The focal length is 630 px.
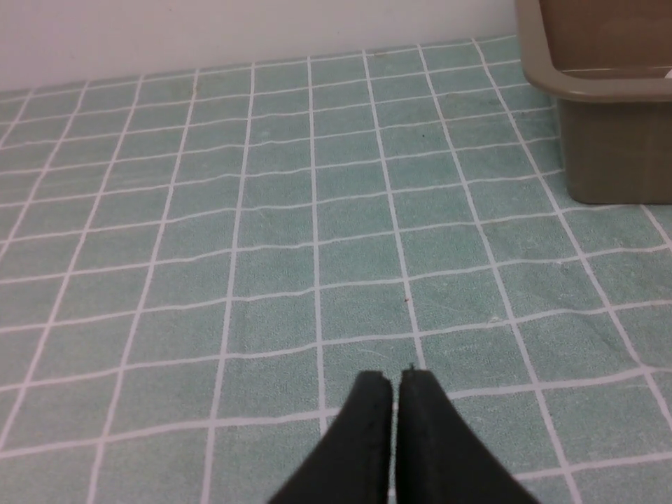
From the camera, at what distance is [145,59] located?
566mm

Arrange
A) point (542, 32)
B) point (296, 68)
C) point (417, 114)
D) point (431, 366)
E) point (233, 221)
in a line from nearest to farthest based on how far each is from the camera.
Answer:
point (431, 366)
point (542, 32)
point (233, 221)
point (417, 114)
point (296, 68)

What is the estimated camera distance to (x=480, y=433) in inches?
10.31

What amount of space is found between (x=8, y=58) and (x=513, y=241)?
46.1 cm

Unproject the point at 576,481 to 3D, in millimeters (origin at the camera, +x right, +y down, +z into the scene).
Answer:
(94, 90, 241)

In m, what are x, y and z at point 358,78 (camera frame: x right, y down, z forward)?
(0.019, -0.143, 0.525)

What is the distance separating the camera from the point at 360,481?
0.08m

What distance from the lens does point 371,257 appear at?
1.164 ft

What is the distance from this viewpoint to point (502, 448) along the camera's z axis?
25.6cm

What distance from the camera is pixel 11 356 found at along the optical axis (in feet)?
1.06

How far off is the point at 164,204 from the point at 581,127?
0.26 m

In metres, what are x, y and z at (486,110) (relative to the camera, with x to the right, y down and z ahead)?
(0.113, -0.106, 0.469)

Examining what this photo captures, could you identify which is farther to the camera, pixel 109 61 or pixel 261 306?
pixel 109 61

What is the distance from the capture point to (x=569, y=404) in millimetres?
268

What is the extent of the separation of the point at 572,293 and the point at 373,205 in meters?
0.13

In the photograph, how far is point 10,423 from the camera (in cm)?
29.4

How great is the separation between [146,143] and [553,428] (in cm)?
35.1

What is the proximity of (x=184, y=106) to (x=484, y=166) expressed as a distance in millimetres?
248

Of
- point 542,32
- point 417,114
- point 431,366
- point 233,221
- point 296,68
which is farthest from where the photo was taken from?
point 296,68

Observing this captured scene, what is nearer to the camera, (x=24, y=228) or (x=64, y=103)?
(x=24, y=228)

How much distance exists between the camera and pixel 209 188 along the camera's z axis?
1.388 ft

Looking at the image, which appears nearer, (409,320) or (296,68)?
(409,320)

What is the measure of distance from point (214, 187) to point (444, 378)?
0.699 ft
